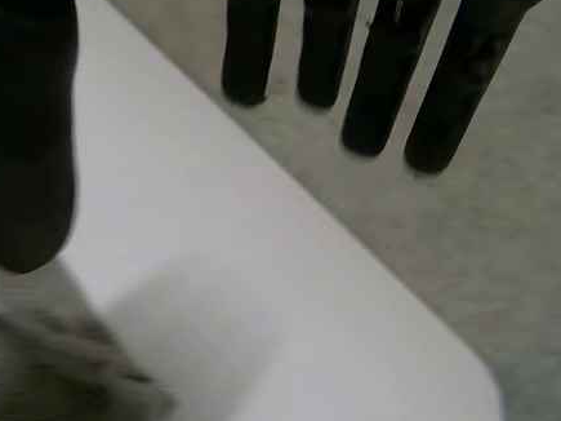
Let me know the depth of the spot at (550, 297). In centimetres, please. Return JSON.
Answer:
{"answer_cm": 59}
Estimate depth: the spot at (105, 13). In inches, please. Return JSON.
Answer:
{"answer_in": 25}
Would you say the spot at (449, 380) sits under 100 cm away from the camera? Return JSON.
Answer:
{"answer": true}
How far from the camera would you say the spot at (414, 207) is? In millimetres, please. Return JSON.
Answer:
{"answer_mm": 616}
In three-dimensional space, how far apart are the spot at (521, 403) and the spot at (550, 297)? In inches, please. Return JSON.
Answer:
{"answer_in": 6}
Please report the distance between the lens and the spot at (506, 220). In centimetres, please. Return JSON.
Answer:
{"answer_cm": 59}
